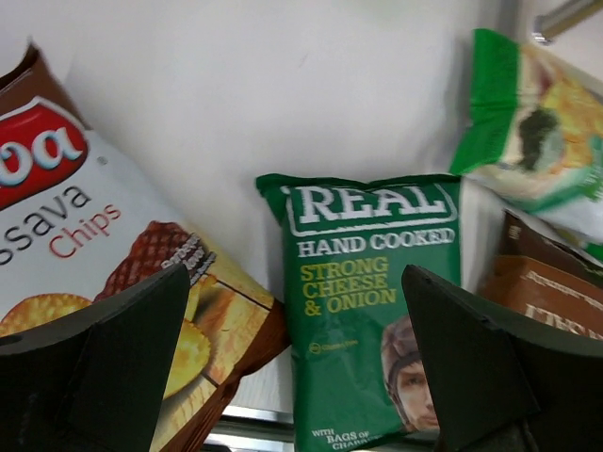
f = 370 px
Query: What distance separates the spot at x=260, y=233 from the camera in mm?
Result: around 323 mm
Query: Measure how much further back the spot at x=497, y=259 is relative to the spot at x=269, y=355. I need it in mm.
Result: around 86 mm
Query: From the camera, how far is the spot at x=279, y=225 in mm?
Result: around 329 mm
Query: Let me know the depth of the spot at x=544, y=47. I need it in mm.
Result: around 366 mm
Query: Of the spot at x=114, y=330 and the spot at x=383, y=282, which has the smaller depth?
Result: the spot at x=114, y=330
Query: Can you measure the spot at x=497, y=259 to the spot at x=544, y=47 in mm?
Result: around 219 mm
